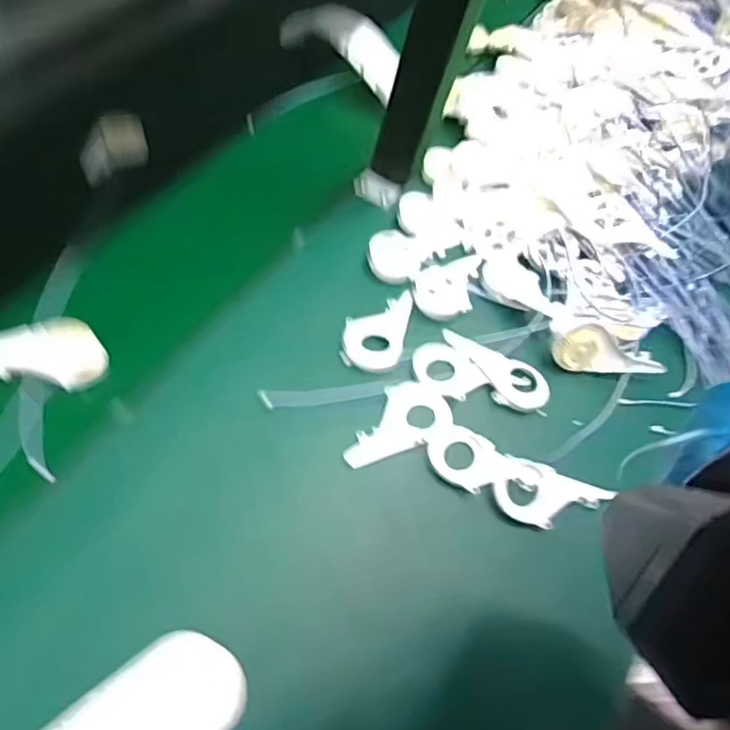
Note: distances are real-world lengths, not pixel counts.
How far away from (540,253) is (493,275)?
1.88 inches

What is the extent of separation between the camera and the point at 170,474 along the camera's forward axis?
46.1 centimetres

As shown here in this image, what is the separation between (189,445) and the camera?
1.545 feet

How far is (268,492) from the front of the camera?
19.04 inches

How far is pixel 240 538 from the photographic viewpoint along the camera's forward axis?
1.543ft

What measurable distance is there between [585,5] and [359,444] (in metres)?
0.773

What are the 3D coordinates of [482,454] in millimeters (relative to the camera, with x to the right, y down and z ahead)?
(87, 71, 445)

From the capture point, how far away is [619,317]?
1.762 feet

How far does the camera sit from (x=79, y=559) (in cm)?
40.0

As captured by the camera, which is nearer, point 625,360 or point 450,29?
point 450,29

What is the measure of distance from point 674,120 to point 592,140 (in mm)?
151

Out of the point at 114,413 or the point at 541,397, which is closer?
the point at 114,413

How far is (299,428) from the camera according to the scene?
490 mm

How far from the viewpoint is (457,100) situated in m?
0.693

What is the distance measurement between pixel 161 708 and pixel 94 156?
0.472m

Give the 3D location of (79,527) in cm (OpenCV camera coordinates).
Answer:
(-22.4, 12.8, 40.6)

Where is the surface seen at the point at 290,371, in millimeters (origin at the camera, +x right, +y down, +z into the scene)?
(-69, 8, 497)

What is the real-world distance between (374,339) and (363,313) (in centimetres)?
3.0

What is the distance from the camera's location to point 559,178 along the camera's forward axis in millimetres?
611

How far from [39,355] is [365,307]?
0.267 m

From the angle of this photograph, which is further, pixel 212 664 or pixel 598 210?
pixel 598 210

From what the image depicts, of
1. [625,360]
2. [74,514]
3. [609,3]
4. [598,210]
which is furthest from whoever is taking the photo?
[609,3]

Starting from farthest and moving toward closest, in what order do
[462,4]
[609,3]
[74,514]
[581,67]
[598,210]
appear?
[609,3] > [581,67] > [598,210] > [462,4] > [74,514]
